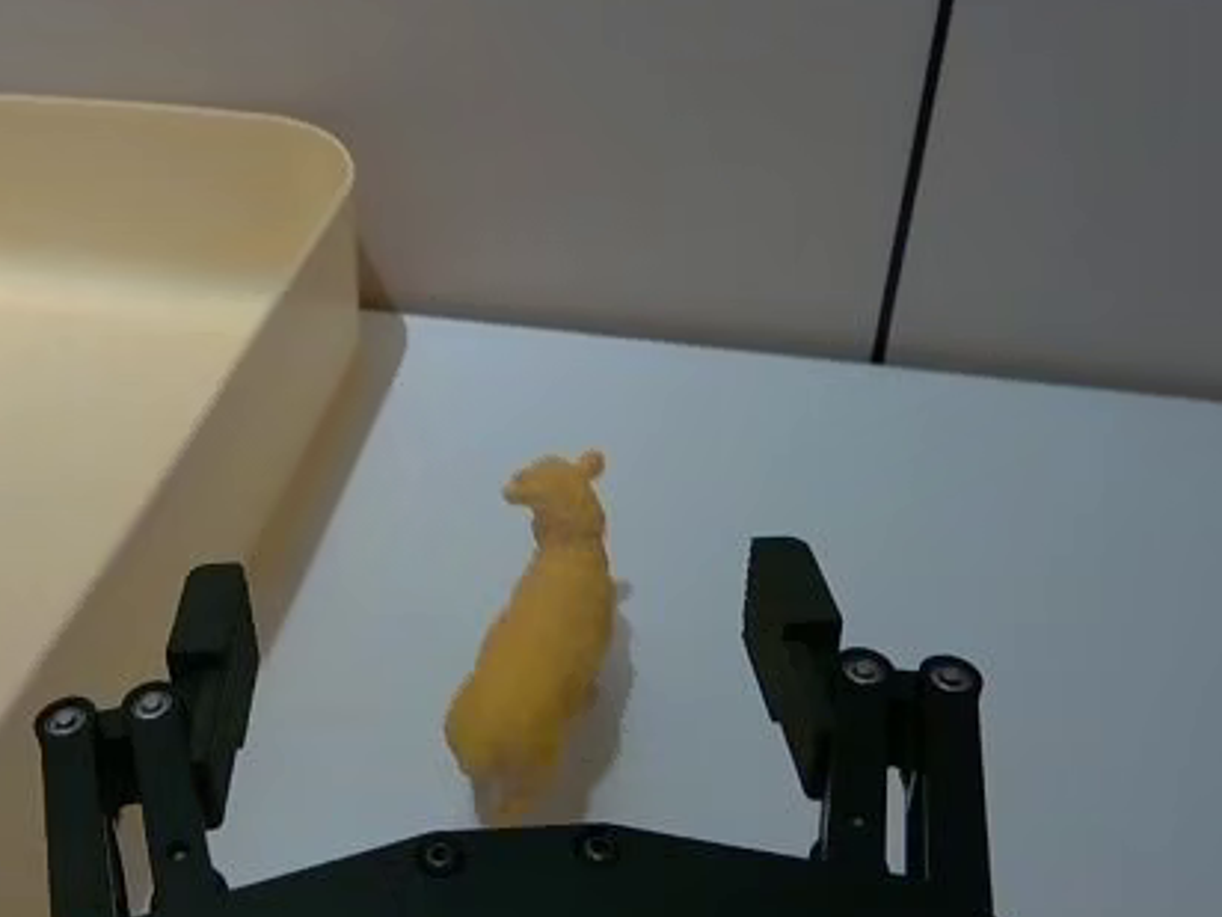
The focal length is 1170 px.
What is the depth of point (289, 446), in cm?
37.1
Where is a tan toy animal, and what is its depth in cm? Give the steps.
Position in the image: (544, 648)
Edge pixels: (495, 623), (607, 651)
Apparent size = √((607 − 495)² + (651 − 623)²) = 115 px
Real size ≈ 2.8 cm
Depth = focal length × real size / apparent size = 1170 × 2.8 / 115 = 28.5 cm
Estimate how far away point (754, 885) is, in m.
0.110
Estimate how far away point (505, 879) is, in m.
0.112
